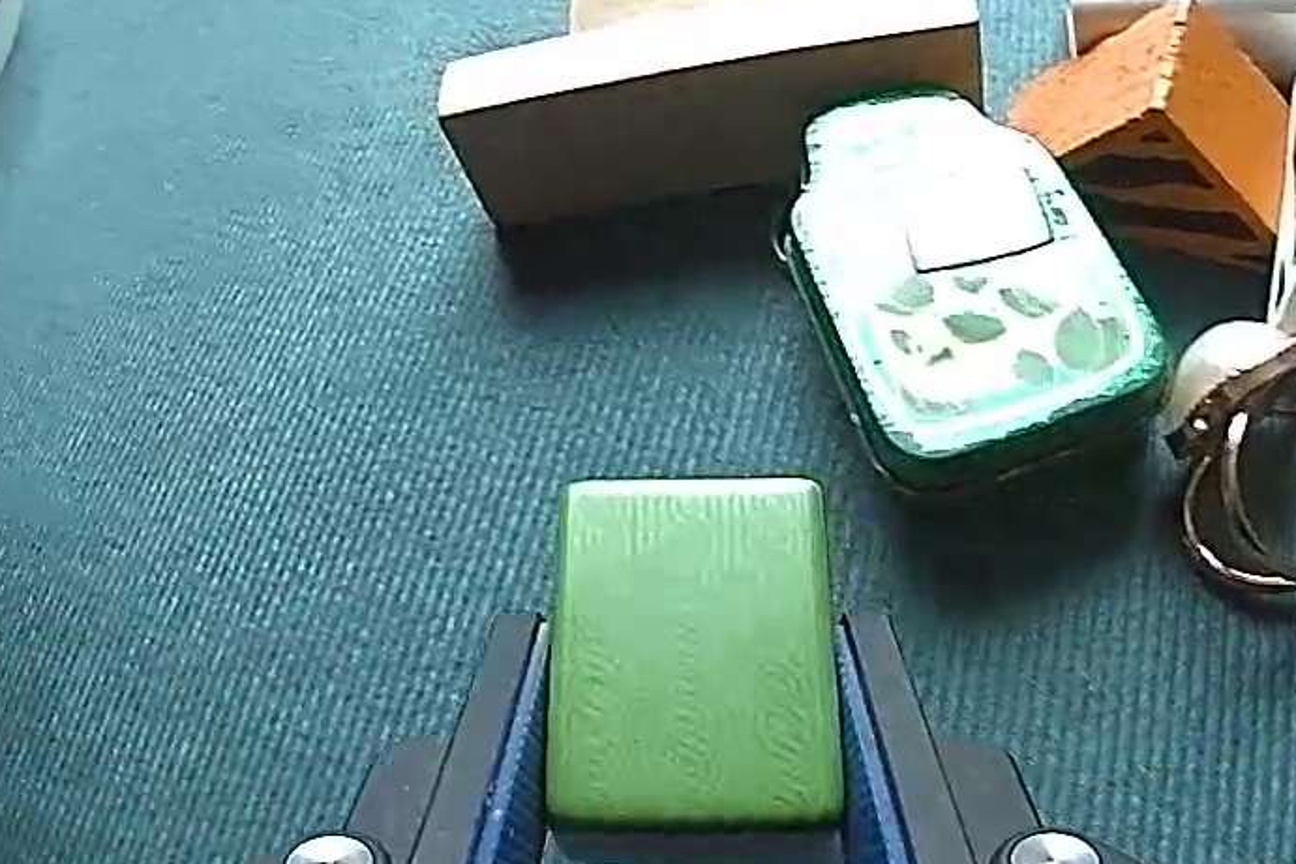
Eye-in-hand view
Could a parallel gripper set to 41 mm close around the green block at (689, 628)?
yep

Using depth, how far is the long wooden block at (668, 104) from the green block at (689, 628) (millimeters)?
I'd say 97 mm.

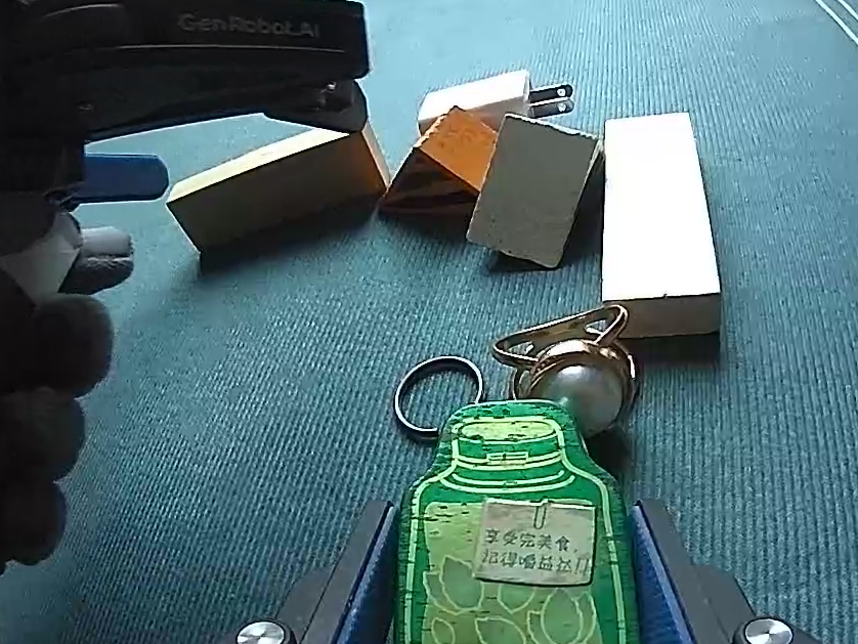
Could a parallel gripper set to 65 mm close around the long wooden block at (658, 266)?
yep

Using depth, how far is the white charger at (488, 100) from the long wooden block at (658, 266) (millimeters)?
I'd say 107 mm.

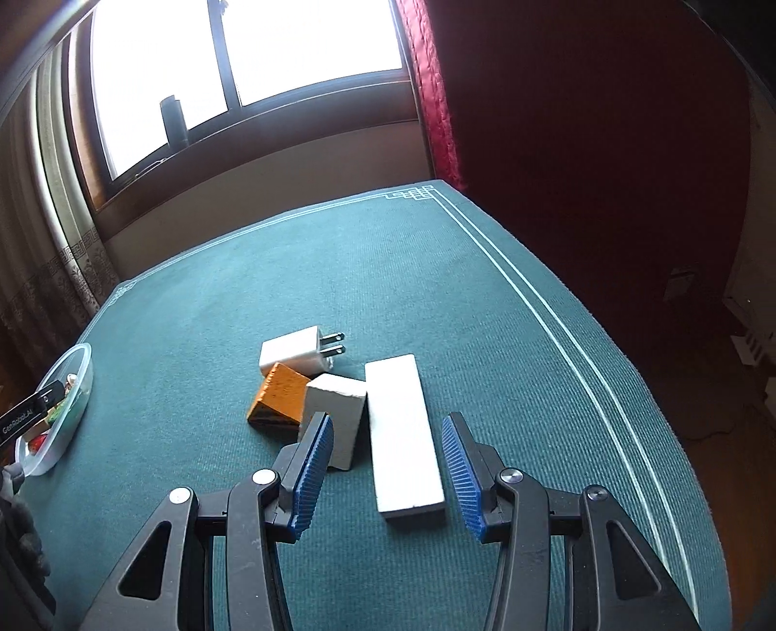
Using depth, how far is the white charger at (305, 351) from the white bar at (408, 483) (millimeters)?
I'd say 103 mm.

